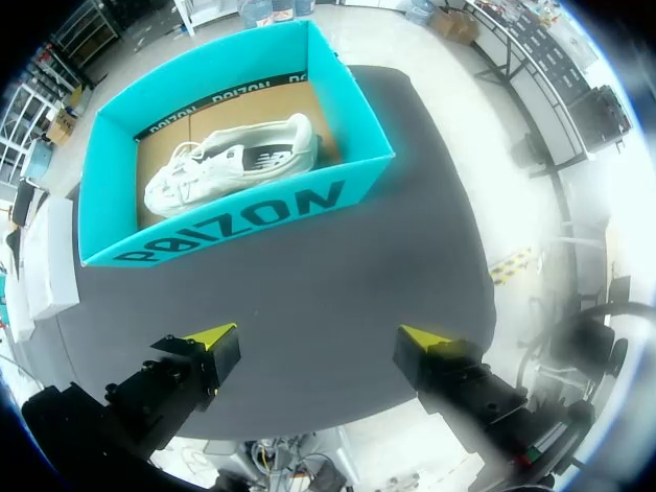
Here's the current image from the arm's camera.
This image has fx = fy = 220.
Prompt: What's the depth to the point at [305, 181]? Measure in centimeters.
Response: 18.7 centimeters, roughly.

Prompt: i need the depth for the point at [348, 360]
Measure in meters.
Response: 0.321 meters from the camera.

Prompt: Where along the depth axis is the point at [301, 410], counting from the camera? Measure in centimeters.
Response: 30.7 centimeters, roughly.

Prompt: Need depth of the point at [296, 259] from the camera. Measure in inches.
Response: 12.9 inches.

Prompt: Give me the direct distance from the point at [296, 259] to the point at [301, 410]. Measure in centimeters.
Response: Roughly 26.8 centimeters in a straight line.

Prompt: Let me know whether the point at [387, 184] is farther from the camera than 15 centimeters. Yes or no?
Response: Yes.

